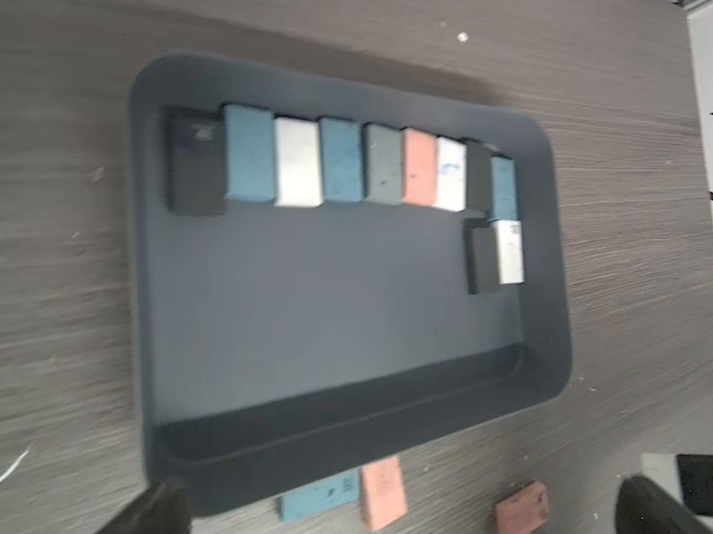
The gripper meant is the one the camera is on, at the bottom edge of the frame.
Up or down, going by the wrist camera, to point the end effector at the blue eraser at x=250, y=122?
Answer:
up
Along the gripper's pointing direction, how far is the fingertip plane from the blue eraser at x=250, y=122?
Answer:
~177mm
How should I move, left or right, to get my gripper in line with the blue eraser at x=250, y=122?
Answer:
left
